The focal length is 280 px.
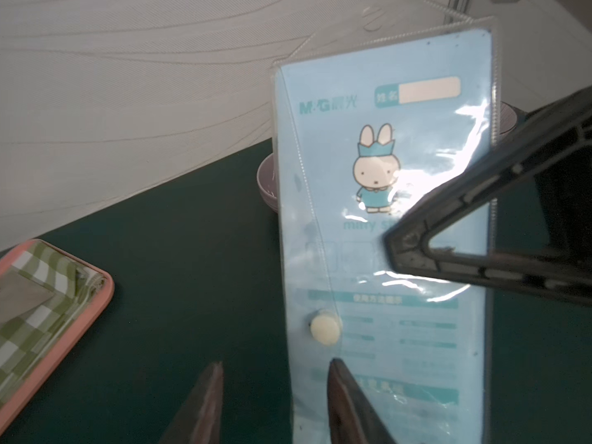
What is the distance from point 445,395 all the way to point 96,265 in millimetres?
448

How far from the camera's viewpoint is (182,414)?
0.068 metres

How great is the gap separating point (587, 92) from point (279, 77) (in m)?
0.100

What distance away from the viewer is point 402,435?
0.396ft

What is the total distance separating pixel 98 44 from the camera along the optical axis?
0.351 meters

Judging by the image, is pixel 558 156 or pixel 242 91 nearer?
pixel 558 156

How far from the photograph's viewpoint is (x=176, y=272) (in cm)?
36.9

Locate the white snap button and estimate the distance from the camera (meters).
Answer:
(325, 327), 0.121 meters

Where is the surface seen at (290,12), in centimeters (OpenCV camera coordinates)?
(-1.1, -32.3, 46.1)

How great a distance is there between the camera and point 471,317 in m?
0.109

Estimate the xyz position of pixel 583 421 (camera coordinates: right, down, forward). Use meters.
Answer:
(0.239, 0.157, 0.251)

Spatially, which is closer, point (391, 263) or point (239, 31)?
point (391, 263)

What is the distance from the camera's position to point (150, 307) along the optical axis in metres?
0.338

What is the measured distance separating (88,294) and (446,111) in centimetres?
42.1

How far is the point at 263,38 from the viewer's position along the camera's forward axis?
460 mm

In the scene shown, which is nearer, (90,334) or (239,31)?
(90,334)

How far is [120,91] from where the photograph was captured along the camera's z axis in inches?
15.44

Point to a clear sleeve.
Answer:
(387,198)

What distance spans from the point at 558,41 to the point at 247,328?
660 millimetres
